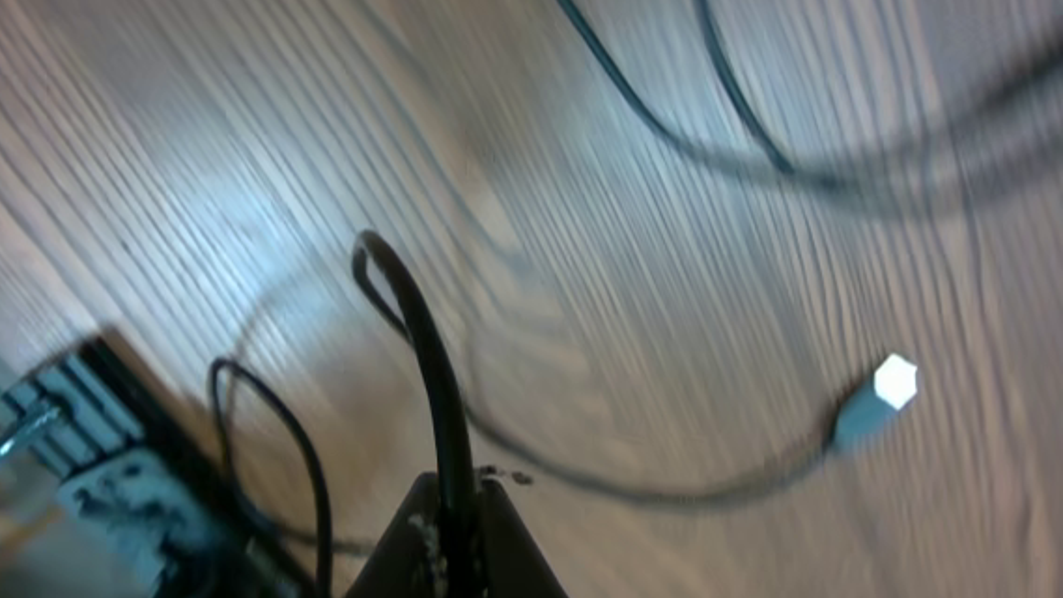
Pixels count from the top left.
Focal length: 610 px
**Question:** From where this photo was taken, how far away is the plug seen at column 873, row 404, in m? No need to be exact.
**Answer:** 0.27 m

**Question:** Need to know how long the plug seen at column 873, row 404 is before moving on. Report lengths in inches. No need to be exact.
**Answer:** 2 in

